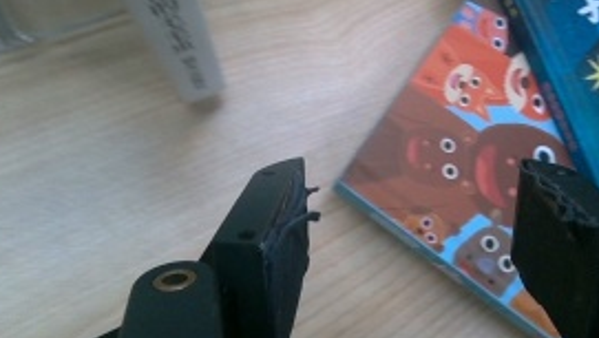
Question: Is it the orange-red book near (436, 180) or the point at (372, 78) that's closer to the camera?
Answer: It's the orange-red book near (436, 180).

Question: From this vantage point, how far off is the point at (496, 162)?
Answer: I'd estimate 17.2 cm.

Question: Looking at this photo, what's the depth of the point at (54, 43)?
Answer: I'd estimate 17.8 cm.

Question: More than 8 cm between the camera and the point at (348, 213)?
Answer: yes

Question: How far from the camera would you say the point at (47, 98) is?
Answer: 17.2 cm, roughly.

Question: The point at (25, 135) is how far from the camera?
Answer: Maybe 16.8 cm.

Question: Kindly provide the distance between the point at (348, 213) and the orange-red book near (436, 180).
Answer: Close to 3.5 cm.

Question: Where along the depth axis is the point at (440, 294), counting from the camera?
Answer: Around 17.6 cm.

